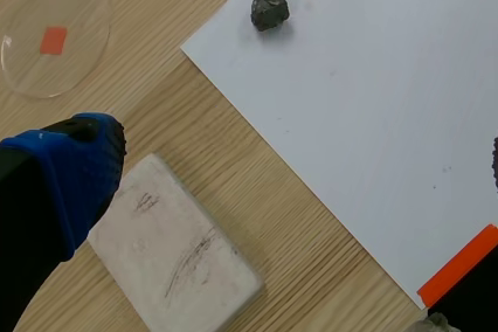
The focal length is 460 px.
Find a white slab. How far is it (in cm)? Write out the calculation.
Pixel: (173, 272)
Edge pixels: (125, 293), (212, 219)
Span in the image = sqrt((212 - 125)^2 + (293 - 219)^2) = 114 px
True span ≈ 6.3 cm
Depth = focal length * true span / span in the image = 460 * 6.3 / 114 = 25.4 cm
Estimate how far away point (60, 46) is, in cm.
32.8
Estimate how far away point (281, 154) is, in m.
0.262
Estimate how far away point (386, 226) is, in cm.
23.7
